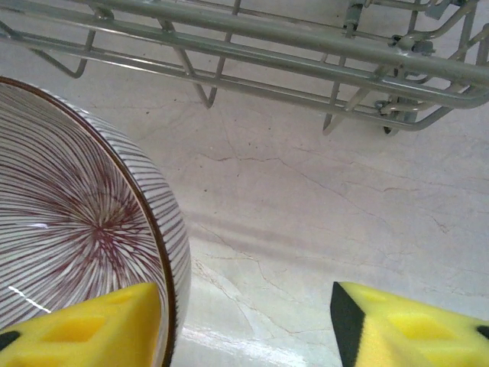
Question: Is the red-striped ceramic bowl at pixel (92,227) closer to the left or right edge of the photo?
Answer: left

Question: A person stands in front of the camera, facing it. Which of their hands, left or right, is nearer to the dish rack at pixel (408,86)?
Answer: left

